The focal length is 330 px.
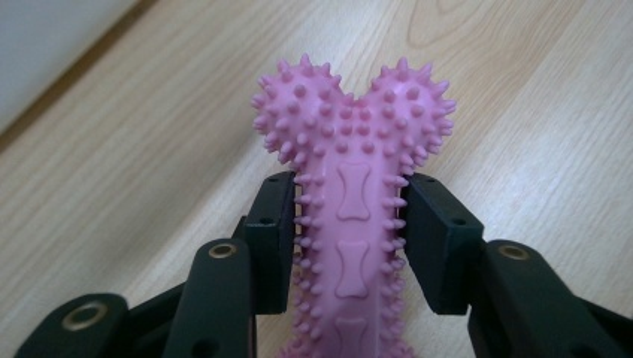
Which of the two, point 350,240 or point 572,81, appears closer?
point 350,240

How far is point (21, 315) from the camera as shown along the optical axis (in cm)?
12.3

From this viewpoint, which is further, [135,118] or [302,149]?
[135,118]

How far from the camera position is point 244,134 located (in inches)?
5.28

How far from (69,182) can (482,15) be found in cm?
19.0

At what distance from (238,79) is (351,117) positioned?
72 mm

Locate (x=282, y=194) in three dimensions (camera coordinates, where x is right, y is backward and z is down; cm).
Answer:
(-0.9, -8.6, 0.4)

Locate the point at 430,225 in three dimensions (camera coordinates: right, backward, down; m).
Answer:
(0.027, -0.078, 0.011)

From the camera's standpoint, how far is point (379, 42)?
14.0 centimetres

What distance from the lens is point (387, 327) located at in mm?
84

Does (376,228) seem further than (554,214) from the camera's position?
No

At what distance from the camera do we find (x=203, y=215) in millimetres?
128

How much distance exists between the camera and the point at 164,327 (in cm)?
6.3

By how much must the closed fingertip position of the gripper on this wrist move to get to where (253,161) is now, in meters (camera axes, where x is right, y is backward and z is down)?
(-0.035, -0.018, -0.015)

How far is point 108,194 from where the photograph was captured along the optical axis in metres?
0.131

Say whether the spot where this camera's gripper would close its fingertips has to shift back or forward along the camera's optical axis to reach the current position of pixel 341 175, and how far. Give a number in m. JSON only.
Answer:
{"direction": "back", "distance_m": 0.029}

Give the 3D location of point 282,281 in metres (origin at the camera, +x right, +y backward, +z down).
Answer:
(-0.008, -0.076, 0.024)

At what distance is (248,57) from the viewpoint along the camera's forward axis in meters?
0.141

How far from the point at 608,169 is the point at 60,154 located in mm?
223

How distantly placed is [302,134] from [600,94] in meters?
0.133

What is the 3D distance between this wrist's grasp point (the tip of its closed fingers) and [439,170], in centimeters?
4.3

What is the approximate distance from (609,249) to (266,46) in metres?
0.159

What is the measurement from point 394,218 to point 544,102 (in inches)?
3.75

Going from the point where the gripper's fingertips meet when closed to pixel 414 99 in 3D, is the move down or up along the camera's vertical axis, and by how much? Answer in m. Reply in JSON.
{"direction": "up", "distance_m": 0.029}

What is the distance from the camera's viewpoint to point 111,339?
50mm
